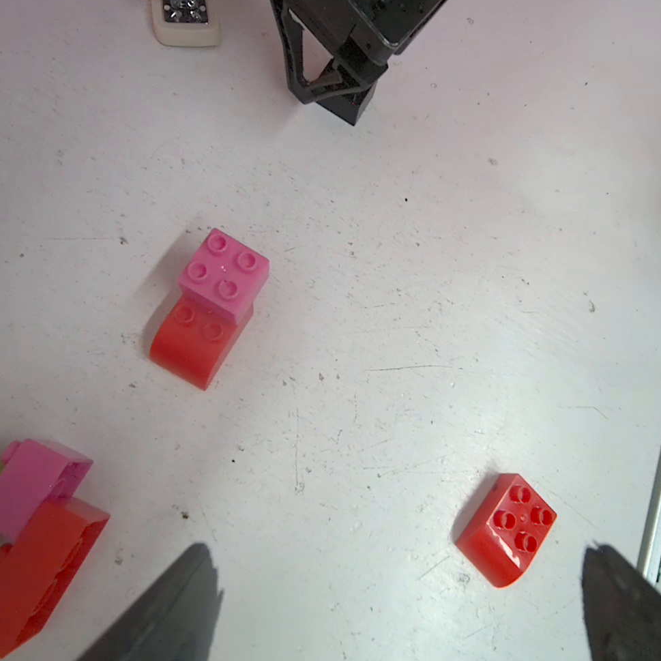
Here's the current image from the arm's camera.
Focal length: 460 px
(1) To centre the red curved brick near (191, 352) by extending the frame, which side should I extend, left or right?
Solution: left
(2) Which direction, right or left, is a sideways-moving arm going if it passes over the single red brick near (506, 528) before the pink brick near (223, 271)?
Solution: left
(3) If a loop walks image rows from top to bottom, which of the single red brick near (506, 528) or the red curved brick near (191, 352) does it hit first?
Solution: the red curved brick
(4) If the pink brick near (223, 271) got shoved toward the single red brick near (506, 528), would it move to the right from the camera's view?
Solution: yes
